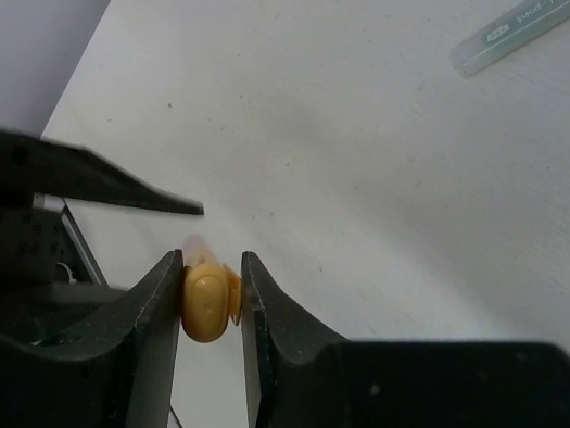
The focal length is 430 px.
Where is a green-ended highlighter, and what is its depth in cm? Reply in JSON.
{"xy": [553, 5], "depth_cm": 24.7}
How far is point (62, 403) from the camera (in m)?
0.05
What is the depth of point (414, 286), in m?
0.28
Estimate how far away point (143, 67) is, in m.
0.53
